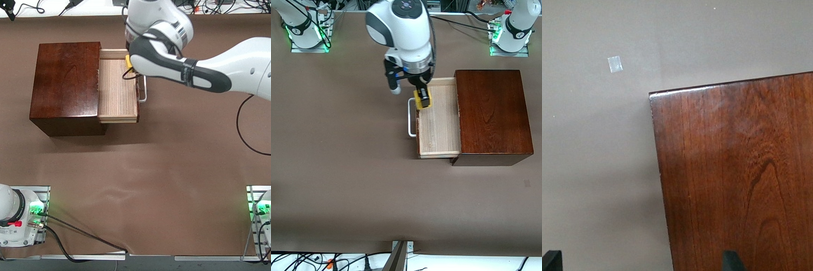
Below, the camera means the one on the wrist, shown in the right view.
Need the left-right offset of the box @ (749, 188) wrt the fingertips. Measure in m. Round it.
Right by 0.14 m
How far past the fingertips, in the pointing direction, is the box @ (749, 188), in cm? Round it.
~22 cm
